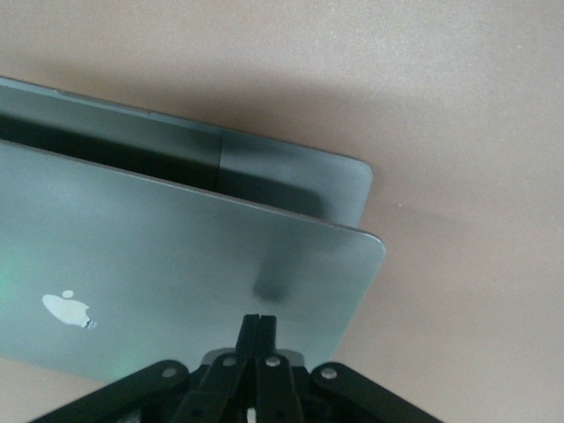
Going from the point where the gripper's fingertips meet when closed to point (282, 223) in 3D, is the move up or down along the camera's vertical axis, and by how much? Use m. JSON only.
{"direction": "up", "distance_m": 0.056}

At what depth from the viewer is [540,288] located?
209mm

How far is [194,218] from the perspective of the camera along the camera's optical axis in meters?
0.141

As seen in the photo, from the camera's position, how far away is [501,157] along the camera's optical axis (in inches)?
7.18

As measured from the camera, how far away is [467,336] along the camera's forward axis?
227mm

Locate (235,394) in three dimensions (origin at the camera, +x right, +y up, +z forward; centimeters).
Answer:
(-1.4, -5.3, 10.0)

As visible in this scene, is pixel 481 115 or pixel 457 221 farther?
pixel 457 221

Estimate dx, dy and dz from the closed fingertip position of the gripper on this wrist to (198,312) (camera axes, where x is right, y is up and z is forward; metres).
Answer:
(-0.031, 0.011, 0.003)

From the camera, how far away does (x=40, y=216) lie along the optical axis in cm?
15.1

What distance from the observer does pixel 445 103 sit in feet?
0.574

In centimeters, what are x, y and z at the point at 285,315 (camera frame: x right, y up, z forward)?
(0.0, -4.8, 16.0)

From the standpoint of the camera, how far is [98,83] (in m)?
0.188

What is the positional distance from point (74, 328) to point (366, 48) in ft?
0.707

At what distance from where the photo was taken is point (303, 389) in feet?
0.358

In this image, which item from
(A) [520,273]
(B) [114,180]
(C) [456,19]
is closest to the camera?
(B) [114,180]

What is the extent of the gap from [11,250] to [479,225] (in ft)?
0.817

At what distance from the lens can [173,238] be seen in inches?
5.80

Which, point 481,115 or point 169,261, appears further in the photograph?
point 481,115

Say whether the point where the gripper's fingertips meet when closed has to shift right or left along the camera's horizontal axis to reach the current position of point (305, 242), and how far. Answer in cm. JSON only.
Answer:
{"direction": "right", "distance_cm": 1.9}

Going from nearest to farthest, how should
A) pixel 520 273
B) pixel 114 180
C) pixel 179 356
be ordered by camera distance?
pixel 114 180 → pixel 179 356 → pixel 520 273

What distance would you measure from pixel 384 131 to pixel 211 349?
148mm

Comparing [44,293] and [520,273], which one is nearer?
[44,293]

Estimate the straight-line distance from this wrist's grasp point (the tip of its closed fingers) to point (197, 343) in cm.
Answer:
3.8

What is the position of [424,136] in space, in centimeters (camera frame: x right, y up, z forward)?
(7.5, 4.1, 18.2)

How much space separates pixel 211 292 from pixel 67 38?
6.13 inches

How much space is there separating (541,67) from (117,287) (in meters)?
0.234

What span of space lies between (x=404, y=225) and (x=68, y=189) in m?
0.174
